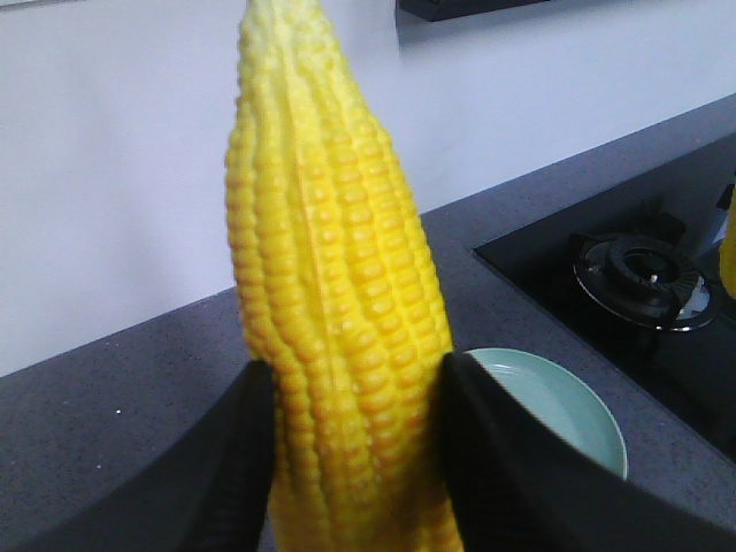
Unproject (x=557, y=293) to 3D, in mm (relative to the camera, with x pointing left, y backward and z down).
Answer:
(-247, -691, 50)

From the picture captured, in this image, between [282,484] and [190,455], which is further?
[282,484]

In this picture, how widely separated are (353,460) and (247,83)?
7.8cm

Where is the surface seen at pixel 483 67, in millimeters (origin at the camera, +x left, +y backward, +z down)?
(-161, -708, -232)

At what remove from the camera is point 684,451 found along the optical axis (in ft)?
1.766

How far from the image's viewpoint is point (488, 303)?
0.676 meters

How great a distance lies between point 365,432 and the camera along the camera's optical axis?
0.110m

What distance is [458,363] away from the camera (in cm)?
11.1

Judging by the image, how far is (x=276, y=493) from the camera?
0.386 ft

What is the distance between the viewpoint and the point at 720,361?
24.55 inches

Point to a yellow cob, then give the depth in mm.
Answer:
(328, 288), 107 mm

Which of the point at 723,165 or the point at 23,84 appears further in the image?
the point at 723,165

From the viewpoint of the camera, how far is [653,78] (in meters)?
0.945

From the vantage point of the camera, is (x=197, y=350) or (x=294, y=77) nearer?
(x=294, y=77)

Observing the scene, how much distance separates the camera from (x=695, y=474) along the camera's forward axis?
0.521 m

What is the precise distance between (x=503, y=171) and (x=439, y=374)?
0.783m

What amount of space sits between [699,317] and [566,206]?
24.1 centimetres
